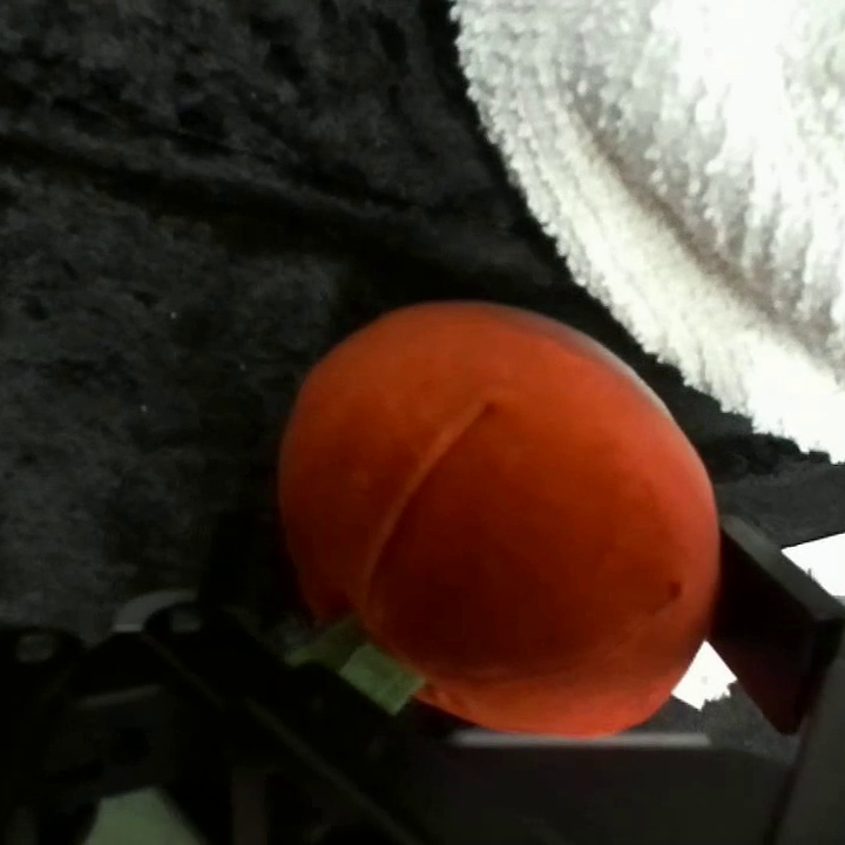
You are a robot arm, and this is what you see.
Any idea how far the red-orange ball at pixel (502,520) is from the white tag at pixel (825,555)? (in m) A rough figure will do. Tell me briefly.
Just about 0.12 meters.
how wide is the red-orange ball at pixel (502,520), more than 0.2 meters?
no
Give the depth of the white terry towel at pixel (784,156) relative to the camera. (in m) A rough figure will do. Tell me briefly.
Maybe 0.12 meters.
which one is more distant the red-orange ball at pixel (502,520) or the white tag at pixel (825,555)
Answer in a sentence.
The white tag is further away.
